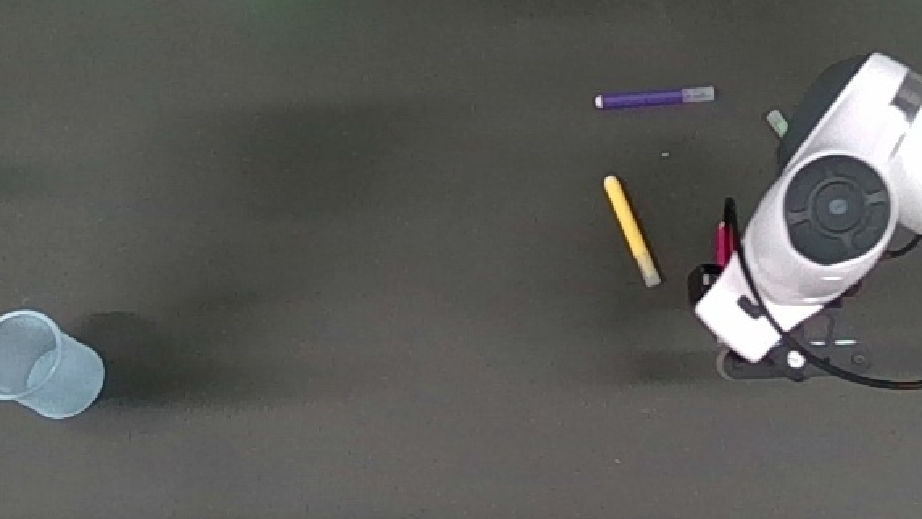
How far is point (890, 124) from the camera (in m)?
0.684
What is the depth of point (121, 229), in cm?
115.1
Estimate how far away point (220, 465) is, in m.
1.055
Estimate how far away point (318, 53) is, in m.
1.220
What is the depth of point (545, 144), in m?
1.166
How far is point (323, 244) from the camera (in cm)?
113.6
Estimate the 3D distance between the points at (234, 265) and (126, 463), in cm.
22.9
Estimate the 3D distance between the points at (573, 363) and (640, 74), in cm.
34.5
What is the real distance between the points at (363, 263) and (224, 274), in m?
0.150
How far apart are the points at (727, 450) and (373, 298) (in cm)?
40.0
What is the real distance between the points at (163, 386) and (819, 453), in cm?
66.9
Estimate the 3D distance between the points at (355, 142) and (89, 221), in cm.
30.3
